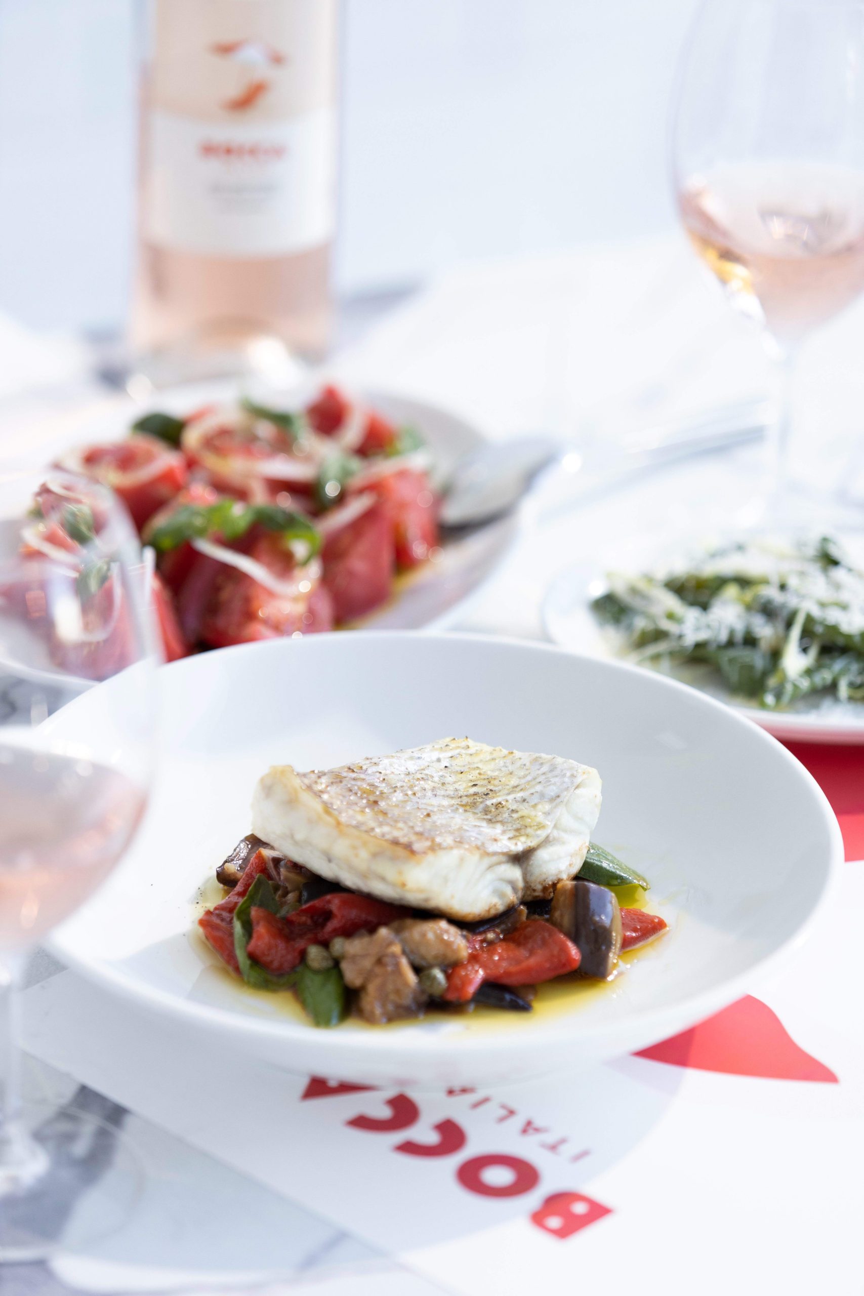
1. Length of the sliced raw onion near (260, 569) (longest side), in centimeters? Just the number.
5.0
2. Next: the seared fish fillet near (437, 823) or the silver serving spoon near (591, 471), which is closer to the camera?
seared fish fillet
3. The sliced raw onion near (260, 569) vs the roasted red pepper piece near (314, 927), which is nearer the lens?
roasted red pepper piece
